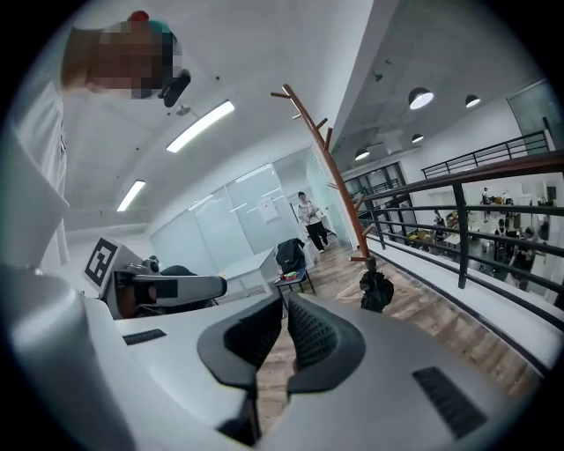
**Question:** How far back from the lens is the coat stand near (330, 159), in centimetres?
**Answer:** 49.7 cm

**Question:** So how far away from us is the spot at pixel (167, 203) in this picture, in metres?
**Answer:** 2.932 m

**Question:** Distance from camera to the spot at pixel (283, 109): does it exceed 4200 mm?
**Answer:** no

